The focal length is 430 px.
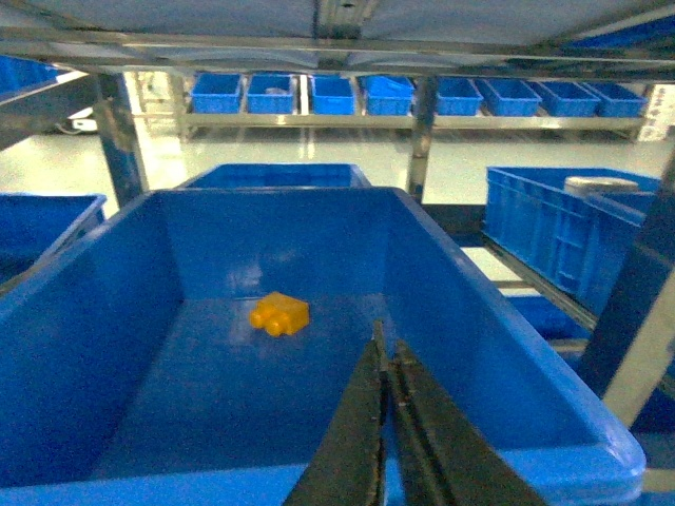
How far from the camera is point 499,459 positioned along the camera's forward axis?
66 millimetres

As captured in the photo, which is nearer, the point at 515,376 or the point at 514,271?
the point at 515,376

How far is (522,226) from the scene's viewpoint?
87.4cm

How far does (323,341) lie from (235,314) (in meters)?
0.143

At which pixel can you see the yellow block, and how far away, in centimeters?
(280,313), 55.8 centimeters

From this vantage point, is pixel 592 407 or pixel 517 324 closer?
pixel 592 407

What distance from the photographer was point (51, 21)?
1.218 feet

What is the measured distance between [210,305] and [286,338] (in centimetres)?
15.2

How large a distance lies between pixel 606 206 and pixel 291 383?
0.481 meters

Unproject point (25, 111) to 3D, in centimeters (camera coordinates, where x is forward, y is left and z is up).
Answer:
(66.9, 50.7, 23.9)

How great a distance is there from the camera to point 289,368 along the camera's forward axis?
502 millimetres

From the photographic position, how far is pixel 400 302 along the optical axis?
0.556 m

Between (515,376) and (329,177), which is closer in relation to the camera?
(515,376)

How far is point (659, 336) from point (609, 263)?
0.343 m

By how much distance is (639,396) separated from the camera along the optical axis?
1.085ft

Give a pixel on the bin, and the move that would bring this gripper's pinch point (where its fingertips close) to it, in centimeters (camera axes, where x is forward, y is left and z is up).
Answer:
[159,348], offset (43.0, 24.2, -8.6)

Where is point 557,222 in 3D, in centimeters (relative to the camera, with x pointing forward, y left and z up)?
(73.1, -36.4, 6.7)

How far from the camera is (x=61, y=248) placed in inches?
37.25

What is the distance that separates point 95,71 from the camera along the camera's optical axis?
30.35 inches
